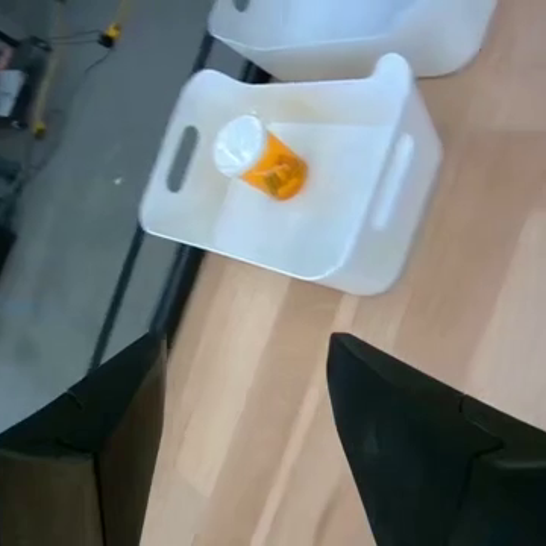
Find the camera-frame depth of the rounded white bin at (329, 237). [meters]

0.367 meters

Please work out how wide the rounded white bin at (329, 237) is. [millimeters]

144 millimeters

